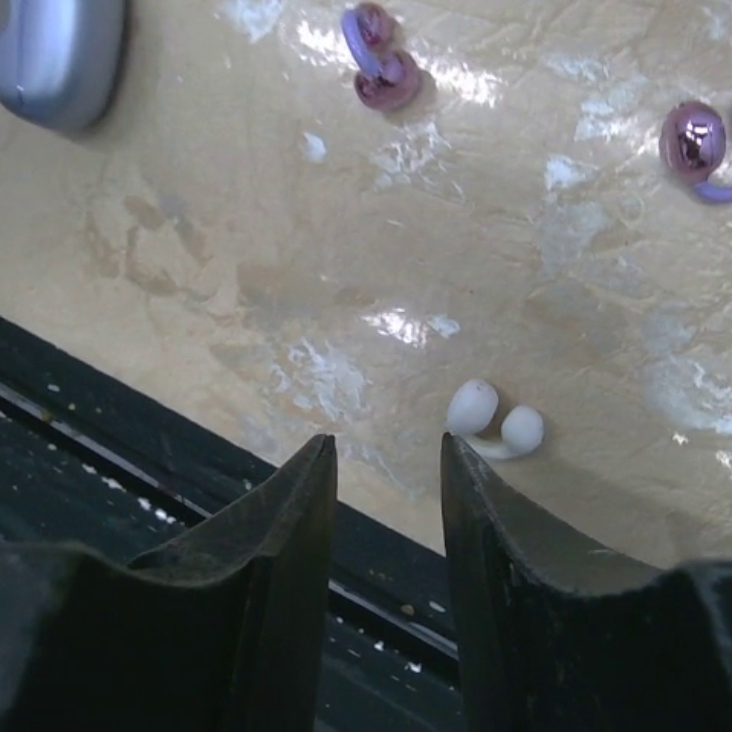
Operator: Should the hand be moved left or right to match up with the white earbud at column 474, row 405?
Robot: right
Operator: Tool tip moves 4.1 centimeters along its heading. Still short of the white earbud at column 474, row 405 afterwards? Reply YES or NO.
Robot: NO
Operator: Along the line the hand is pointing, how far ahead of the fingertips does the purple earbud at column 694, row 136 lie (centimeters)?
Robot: 5.0 centimeters
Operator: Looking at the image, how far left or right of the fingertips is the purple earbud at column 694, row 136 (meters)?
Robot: right: 0.072 meters
